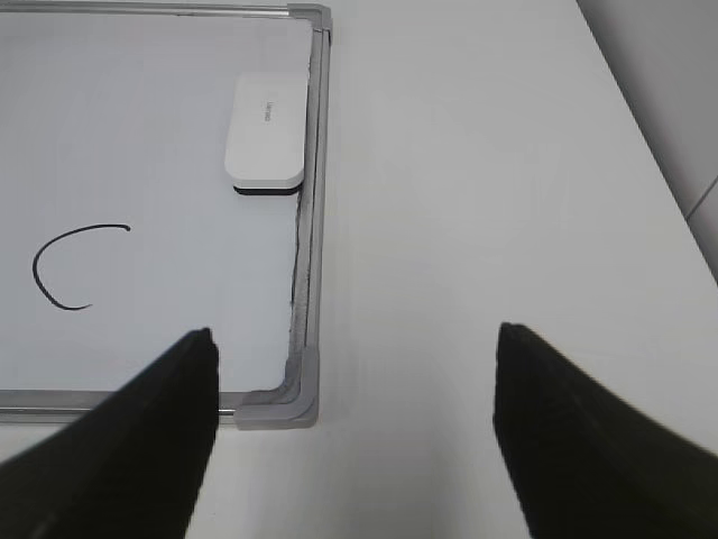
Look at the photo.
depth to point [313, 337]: 0.367m
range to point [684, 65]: 0.490m
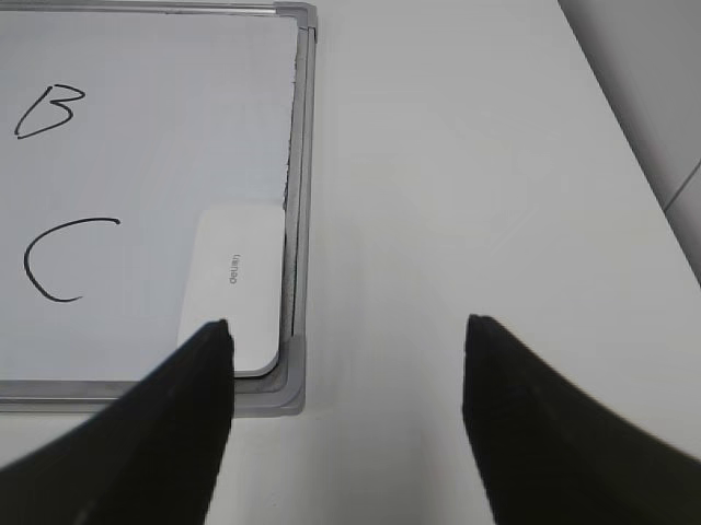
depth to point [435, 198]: 0.449m
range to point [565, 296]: 0.395m
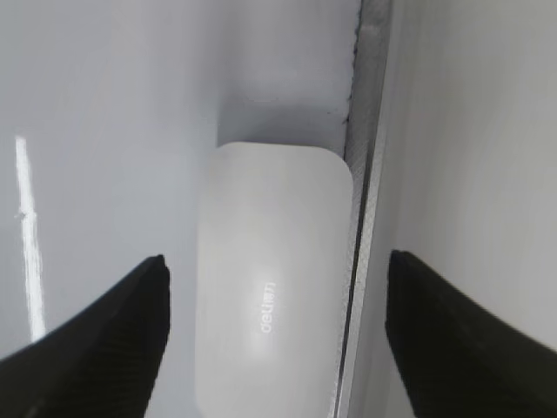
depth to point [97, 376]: 0.074m
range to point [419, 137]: 0.198m
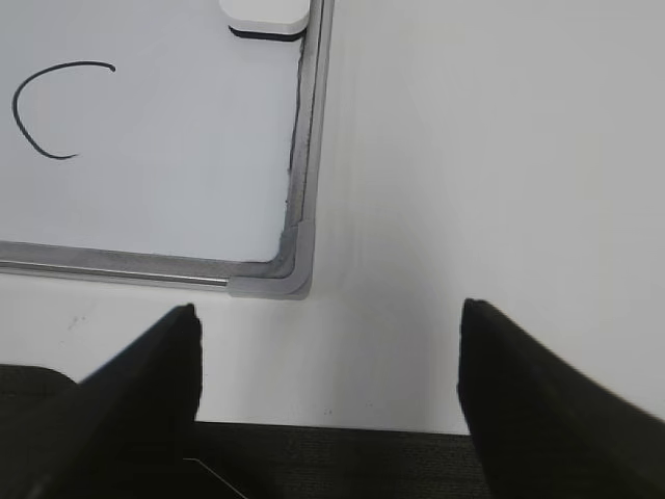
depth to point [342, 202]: 0.333m
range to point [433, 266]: 0.322m
